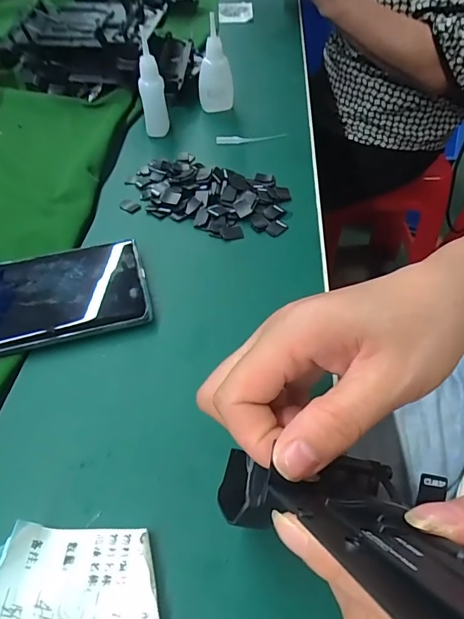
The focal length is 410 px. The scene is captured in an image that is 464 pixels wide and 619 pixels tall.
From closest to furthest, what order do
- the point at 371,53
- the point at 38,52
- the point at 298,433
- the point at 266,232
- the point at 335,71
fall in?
the point at 298,433 → the point at 266,232 → the point at 38,52 → the point at 371,53 → the point at 335,71

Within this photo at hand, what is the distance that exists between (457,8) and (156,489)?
67.2 centimetres

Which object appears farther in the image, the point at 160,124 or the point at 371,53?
the point at 371,53

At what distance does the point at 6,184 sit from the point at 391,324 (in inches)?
12.95

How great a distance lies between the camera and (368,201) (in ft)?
2.85

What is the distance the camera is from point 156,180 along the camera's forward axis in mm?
339

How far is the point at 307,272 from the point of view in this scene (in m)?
0.28

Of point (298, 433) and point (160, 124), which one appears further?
point (160, 124)

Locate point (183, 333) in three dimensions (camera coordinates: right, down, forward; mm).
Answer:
(-29, 14, 251)

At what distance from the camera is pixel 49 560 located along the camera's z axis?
0.552 feet

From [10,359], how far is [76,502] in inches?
3.54

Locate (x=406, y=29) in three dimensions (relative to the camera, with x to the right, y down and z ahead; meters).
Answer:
(0.243, -0.390, 0.575)

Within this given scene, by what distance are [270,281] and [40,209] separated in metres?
0.18

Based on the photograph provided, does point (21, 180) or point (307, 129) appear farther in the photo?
point (307, 129)

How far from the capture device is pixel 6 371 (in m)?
0.22

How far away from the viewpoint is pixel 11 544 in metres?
0.16

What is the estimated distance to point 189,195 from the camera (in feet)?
1.05

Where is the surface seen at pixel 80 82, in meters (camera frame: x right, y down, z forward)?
(-0.163, -0.245, 0.445)

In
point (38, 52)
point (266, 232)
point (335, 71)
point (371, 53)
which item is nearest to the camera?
point (266, 232)

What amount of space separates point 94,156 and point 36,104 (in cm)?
14.4

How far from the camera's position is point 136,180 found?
346 mm

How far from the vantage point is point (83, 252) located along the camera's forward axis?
0.28m

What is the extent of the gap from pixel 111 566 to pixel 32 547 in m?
0.03
